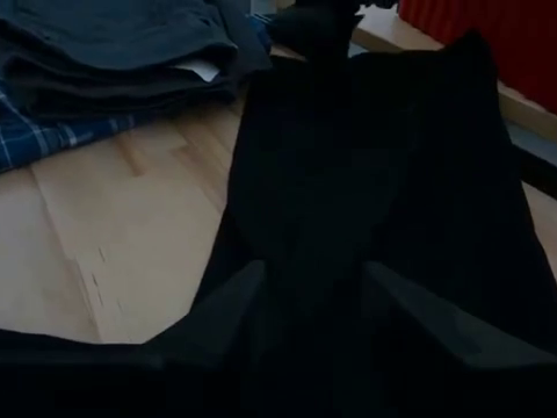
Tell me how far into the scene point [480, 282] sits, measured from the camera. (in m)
Approx. 0.265 m

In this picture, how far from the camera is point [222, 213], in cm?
Approx. 30.7 cm

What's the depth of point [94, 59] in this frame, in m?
Approx. 0.326 m

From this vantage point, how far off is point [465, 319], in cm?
Approx. 7.0 cm

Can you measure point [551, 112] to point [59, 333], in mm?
Approx. 474 mm

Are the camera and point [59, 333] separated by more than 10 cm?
Yes

